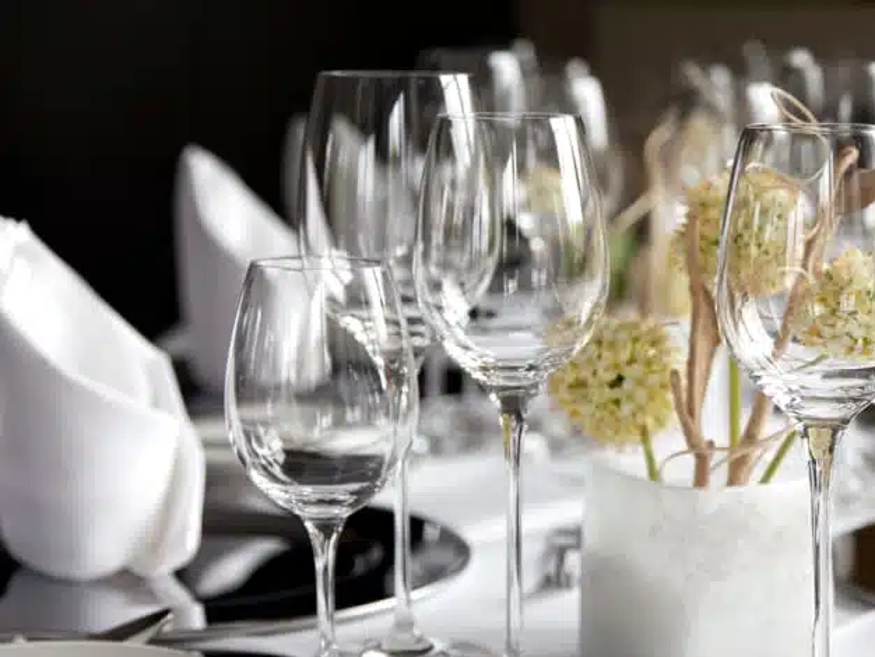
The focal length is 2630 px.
**depth from camera for the spot at (738, 625)**
Roughly 38.2 inches

**Camera-wise, the spot at (576, 653) or the folded white napkin near (217, 255), which is closer?**
The spot at (576, 653)

**Distance of the wine glass near (812, 386) from the lens?**
Roughly 34.4 inches

**What depth would a depth sensor at the camera report for the square vase near (695, 580)?**
Roughly 38.0 inches

